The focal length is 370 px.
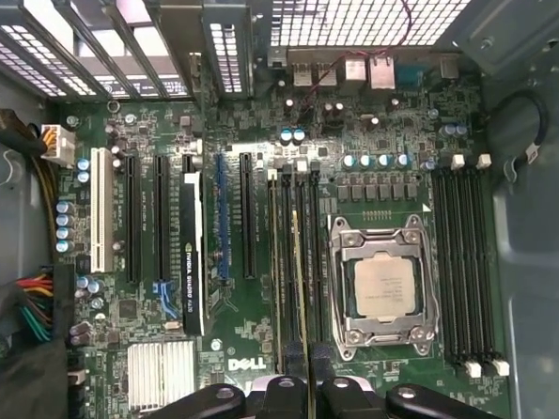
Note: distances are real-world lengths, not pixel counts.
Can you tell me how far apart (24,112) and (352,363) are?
0.920 ft

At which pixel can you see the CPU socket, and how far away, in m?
(383, 286), 0.263 m

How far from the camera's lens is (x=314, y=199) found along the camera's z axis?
0.893 ft

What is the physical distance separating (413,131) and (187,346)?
0.228 m

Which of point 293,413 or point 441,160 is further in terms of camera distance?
point 441,160

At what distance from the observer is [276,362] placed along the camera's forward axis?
260 mm

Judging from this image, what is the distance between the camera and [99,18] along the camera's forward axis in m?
0.181

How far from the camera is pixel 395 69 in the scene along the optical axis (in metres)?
0.273

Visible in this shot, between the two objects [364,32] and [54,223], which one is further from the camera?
[54,223]

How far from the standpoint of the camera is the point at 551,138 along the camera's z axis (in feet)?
0.747

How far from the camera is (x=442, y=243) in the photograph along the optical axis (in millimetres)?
273

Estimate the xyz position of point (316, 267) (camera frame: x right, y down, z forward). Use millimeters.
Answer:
(26, 42, 267)

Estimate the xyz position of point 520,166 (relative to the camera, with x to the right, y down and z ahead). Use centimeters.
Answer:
(16.8, -3.0, 25.6)

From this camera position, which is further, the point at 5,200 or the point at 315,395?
the point at 5,200

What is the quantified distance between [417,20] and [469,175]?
0.390 ft

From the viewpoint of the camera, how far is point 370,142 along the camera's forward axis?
0.282 m

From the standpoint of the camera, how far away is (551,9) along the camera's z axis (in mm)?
180

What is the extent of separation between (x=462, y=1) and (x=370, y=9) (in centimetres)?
5.1
